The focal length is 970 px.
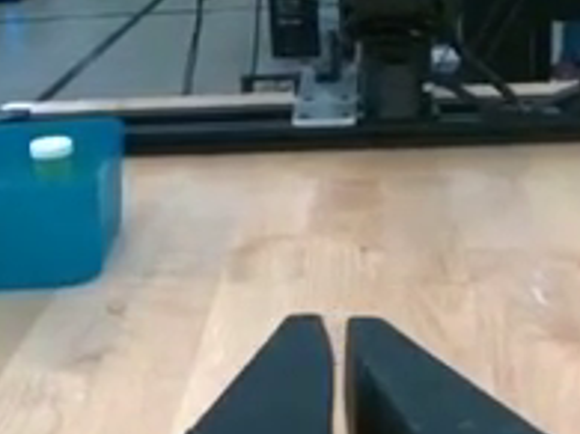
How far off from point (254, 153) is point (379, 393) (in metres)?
0.678

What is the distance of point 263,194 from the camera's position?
675mm

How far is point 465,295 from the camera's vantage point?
1.703 feet

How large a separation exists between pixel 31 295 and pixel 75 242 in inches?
1.62

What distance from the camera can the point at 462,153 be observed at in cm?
73.3

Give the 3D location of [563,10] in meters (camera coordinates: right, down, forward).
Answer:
(0.309, -0.235, 1.100)

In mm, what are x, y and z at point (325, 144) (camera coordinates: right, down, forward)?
(27, -57, 757)

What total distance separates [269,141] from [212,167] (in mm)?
53

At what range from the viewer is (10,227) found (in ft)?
1.759

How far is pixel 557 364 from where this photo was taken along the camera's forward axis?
0.450m

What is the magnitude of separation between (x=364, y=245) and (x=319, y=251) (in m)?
0.027

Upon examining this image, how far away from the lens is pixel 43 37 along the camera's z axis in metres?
4.787

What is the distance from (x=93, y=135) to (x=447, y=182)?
24.4 cm

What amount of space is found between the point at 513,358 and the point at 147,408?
17.2 centimetres

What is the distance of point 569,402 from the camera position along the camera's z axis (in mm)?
421

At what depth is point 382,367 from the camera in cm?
9.2

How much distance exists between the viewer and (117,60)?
13.031ft

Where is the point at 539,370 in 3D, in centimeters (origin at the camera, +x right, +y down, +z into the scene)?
(11.3, 7.0, 44.5)
